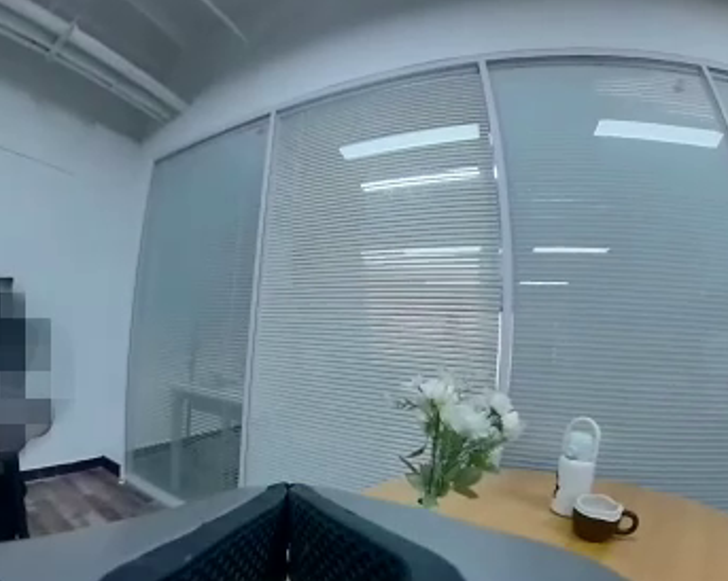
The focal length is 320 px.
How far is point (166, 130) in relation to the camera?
6.698 ft

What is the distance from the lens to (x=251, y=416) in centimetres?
135.9

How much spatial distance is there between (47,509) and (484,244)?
2.511 metres

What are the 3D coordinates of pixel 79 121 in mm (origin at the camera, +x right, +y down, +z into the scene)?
(-1947, -1316, 1645)

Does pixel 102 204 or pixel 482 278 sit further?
pixel 102 204

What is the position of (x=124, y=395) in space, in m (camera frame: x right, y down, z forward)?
(-1.628, 0.699, 1.725)

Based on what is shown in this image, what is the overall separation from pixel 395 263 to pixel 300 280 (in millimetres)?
429

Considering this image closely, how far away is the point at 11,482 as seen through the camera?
0.380 meters

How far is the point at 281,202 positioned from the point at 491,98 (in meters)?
1.056

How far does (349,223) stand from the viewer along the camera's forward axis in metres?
1.395

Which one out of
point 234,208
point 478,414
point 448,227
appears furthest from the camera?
point 234,208

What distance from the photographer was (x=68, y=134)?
1578 millimetres

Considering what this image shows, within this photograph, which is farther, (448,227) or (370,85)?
(370,85)

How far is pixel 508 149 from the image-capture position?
1237 millimetres

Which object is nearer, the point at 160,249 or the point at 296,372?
the point at 296,372

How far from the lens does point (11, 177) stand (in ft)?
4.036

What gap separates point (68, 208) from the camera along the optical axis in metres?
1.561

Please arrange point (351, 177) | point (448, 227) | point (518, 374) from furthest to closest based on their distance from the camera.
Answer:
point (351, 177)
point (448, 227)
point (518, 374)

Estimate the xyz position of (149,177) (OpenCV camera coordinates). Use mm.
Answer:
(-1532, -895, 2001)

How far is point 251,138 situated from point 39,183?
1441 millimetres

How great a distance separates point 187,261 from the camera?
1690 mm

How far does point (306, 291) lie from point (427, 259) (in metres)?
0.528

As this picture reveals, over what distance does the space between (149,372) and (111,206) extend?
1.238 meters
